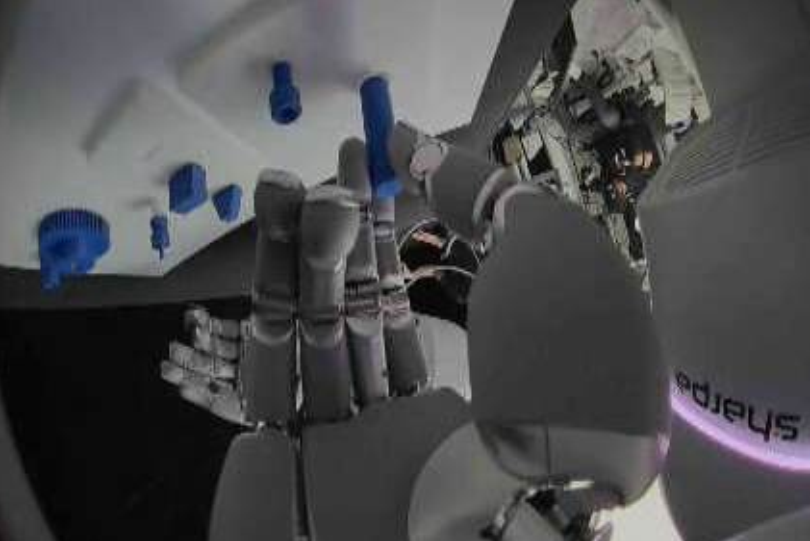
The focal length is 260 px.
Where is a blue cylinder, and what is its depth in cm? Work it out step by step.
Location: (285, 97)
Edge pixels: (285, 62), (285, 124)
Span in pixels = 124 - 62 = 62 px
Physical span ≈ 2.2 cm
Depth = focal length · physical span / span in pixels = 260 · 2.2 / 62 = 9.2 cm
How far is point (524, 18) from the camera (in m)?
0.14
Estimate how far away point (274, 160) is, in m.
0.15
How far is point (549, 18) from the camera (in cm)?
14.0
